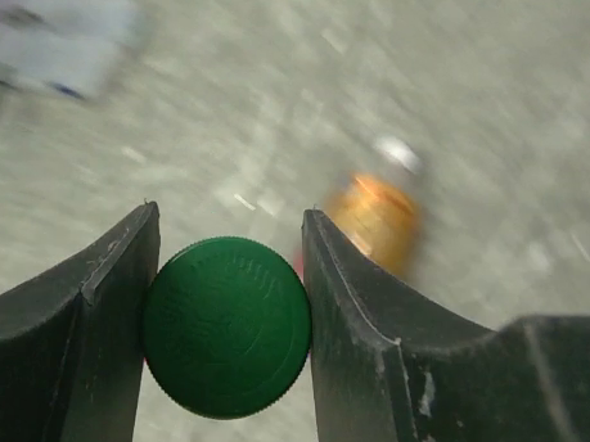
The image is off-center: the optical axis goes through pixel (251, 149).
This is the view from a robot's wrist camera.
Question: Compute the offset of the bottle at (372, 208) from the fingertips (where they meet when closed) in the camera frame, x right, y down, z forward, in cm.
Answer: 10.0, 2.8, 28.7

